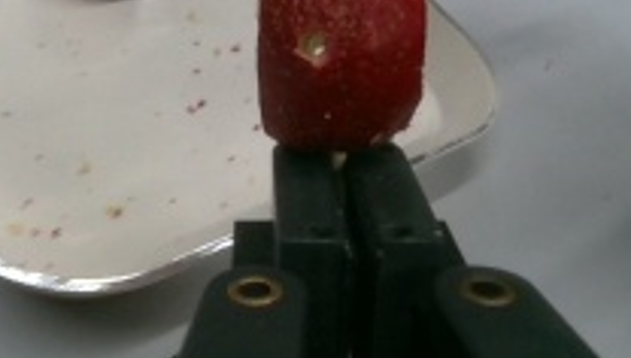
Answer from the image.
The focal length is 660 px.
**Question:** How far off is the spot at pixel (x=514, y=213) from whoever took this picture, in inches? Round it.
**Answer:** Depth: 7 inches.

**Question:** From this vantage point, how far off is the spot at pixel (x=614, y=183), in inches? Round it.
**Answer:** It's 8 inches away.

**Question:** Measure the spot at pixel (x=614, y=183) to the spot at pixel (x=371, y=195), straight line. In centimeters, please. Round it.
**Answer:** It's about 15 centimeters.

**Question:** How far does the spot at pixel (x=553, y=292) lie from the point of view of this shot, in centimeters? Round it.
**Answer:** Looks like 17 centimeters.

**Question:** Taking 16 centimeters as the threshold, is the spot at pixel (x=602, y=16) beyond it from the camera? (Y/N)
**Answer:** Y.

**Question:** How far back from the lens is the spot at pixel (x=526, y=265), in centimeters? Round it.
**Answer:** Around 18 centimeters.

